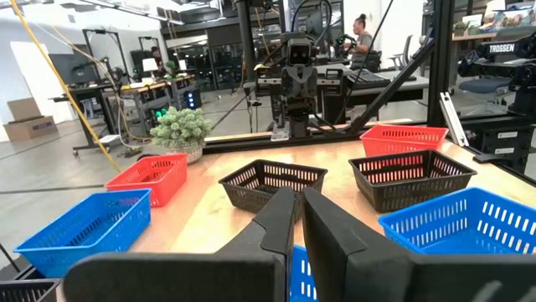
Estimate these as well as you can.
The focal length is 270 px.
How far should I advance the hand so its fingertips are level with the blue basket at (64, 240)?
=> About 0.234 metres.
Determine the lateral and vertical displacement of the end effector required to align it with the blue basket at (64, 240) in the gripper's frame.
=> Left by 0.318 metres and down by 0.202 metres.
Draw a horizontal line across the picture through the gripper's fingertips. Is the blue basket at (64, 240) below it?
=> Yes.
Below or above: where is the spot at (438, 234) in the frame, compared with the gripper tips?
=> Below.
